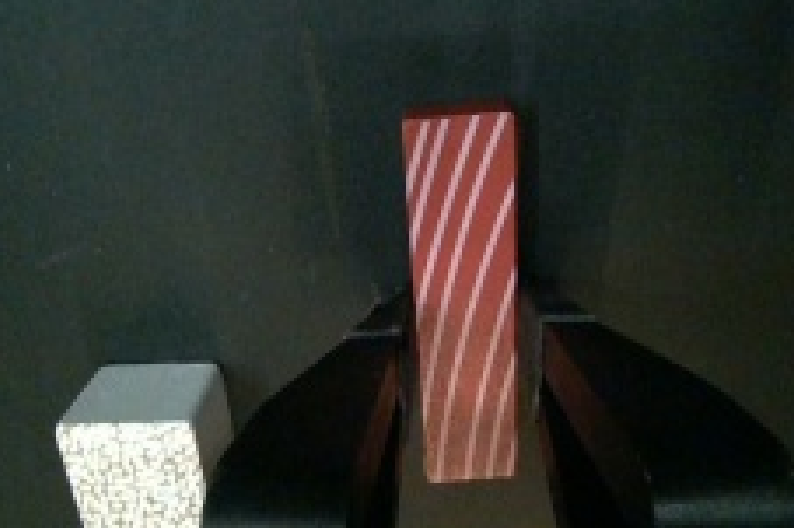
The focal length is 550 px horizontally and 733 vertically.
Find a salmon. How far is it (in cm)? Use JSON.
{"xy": [463, 277], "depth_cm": 12.7}
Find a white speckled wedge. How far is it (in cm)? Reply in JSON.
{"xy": [145, 487], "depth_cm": 13.6}
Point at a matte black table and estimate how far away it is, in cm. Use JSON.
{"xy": [190, 19], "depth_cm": 12.2}
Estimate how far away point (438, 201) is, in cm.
12.2
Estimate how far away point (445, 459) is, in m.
0.139
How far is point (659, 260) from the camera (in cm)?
12.9
